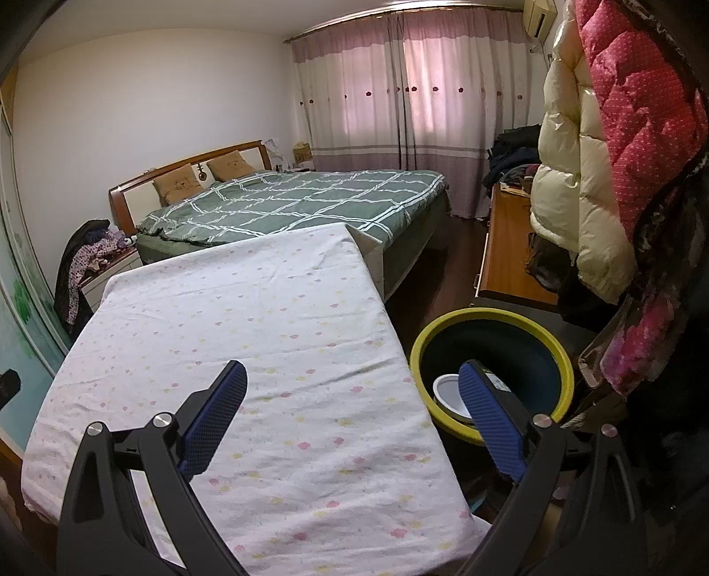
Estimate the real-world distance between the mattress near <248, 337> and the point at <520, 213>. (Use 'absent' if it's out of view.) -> 4.6 ft
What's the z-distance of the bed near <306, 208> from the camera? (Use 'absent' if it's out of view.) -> 4.8 ft
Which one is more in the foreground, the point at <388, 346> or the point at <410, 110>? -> the point at <388, 346>
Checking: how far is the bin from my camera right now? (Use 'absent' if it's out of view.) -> 1.3 ft
